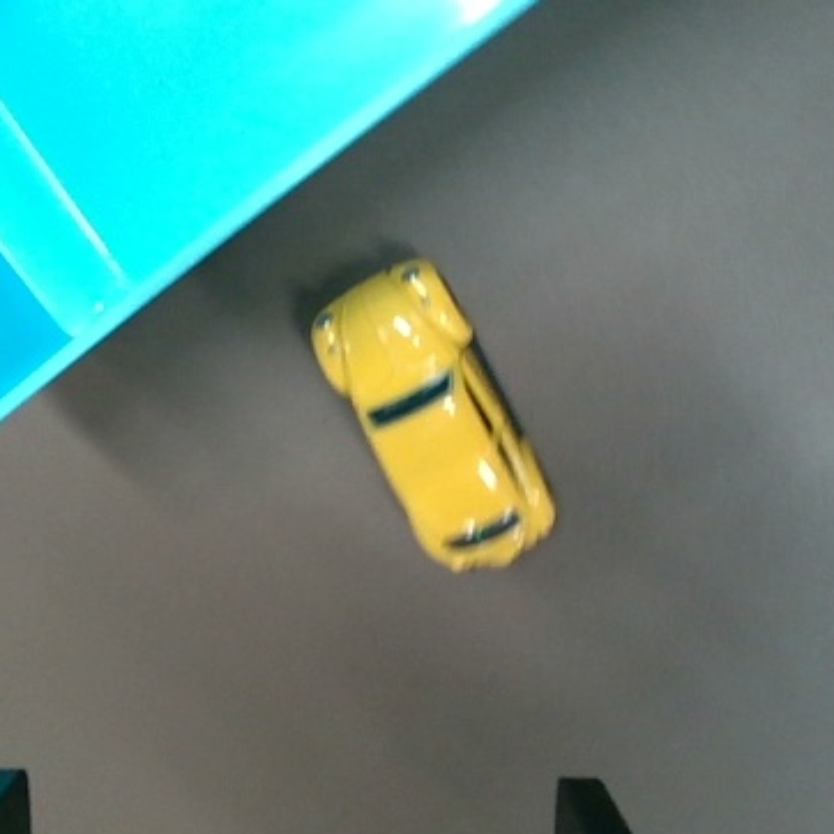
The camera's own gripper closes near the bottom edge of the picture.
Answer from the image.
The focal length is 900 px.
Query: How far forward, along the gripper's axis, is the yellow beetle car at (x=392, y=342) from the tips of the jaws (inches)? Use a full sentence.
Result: Counting only the direction the gripper points, the yellow beetle car at (x=392, y=342) is ahead of the jaw tips by 5.2 inches.
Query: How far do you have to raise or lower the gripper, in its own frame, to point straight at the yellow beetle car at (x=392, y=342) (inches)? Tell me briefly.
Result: Go 3.9 inches up.
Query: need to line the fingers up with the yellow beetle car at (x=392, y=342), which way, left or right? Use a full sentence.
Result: For alignment with the yellow beetle car at (x=392, y=342), the direction of travel is right.
